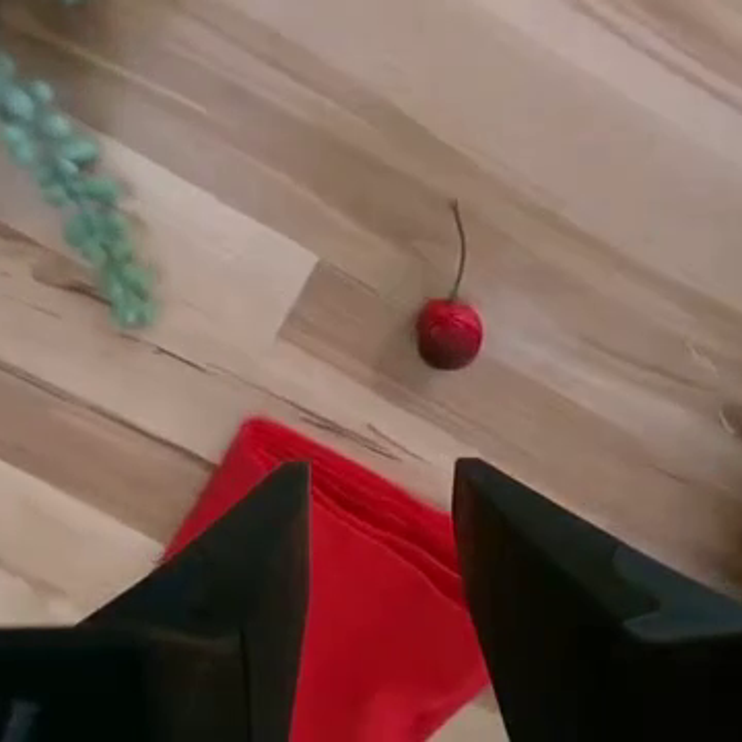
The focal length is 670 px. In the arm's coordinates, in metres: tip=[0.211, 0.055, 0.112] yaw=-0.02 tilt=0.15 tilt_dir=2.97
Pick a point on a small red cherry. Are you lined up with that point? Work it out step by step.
Small red cherry: at (450, 332)
Spot straight below the gripper: (414, 311)
Gap right in the image ≈ 0.012 m
Gap up in the image ≈ -0.004 m
Image right, in the arm's axes = (cos(yaw), sin(yaw)) = (cos(-0.02), sin(-0.02)) = (1.000, -0.020)
Image up, in the arm's axes = (-sin(yaw), cos(yaw)) = (0.020, 1.000)
Move = gap right · image right + gap up · image up = 0.012 · (1.000, -0.020) + (-0.004) · (0.020, 1.000) = (0.012, -0.004) m
New position = tip + move = (0.211, 0.055) + (0.012, -0.004) = (0.223, 0.051) m
Length of the move = √(0.012² + (-0.004)²) = 0.013 m
Lined up (within 0.02 m)? 0.013 < 0.02, so yes
